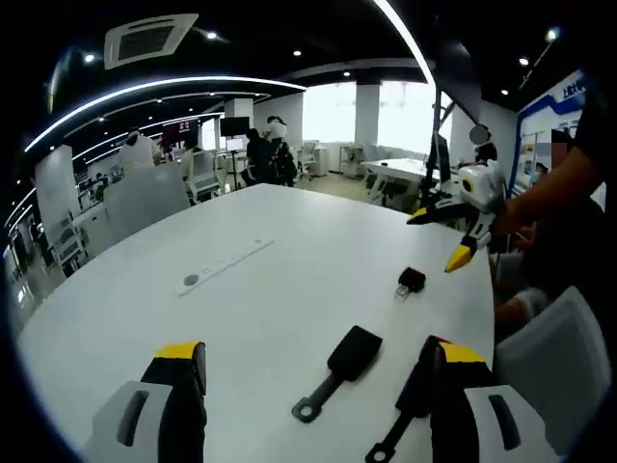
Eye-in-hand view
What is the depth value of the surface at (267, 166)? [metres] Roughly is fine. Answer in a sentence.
The camera sees the surface at (267, 166) at a depth of 2.54 metres.
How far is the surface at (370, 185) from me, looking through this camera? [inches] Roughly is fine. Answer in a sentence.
In this image, the depth of the surface at (370, 185) is roughly 88 inches.
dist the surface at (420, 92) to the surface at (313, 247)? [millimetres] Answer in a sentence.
The actual distance between the surface at (420, 92) and the surface at (313, 247) is close to 4154 millimetres.
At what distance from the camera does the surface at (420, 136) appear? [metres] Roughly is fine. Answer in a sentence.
From the lens, the surface at (420, 136) is about 3.11 metres away.
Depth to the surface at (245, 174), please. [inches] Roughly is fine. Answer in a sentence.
The surface at (245, 174) appears at a camera distance of 112 inches.
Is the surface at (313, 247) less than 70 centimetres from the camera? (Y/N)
Y
